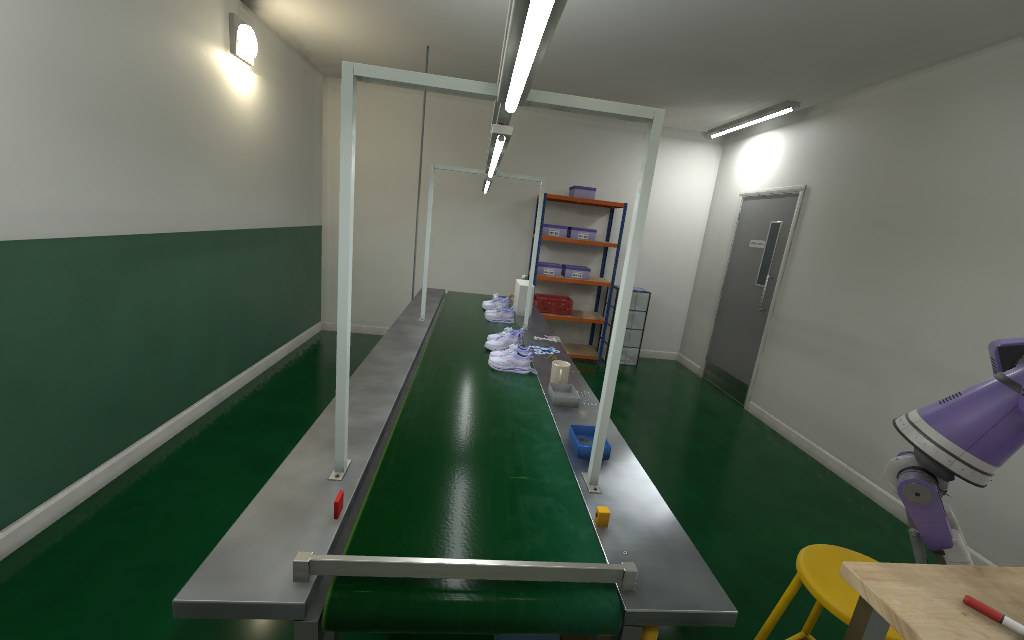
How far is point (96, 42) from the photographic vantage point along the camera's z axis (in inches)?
71.31

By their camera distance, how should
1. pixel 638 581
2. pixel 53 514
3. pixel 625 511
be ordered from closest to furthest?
pixel 638 581 < pixel 625 511 < pixel 53 514

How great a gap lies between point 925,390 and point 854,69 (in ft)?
6.872

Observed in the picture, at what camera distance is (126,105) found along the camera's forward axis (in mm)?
1991

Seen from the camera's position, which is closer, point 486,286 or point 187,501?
point 187,501

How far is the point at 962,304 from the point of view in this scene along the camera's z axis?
2316mm

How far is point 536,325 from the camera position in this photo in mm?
3110

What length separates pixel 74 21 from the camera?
1.708 m

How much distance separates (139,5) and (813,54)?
3730 mm

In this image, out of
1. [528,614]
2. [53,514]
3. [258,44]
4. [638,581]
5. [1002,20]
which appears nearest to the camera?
[528,614]

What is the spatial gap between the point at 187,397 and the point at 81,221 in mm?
1230

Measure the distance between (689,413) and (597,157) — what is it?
2894 mm

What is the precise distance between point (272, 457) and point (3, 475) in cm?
101.5

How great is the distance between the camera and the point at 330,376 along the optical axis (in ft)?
11.912

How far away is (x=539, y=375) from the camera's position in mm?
2084

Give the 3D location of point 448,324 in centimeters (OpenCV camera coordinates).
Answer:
(-43.4, 3.1, 286.4)

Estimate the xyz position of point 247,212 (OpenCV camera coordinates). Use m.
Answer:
(-1.970, -0.801, 3.120)

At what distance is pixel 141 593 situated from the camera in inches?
60.59

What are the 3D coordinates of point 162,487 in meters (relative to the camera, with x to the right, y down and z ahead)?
(-1.739, 0.833, 2.084)

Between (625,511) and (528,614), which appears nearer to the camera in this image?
(528,614)

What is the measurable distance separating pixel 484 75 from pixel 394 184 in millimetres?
1530

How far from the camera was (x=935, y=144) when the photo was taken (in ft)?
8.300
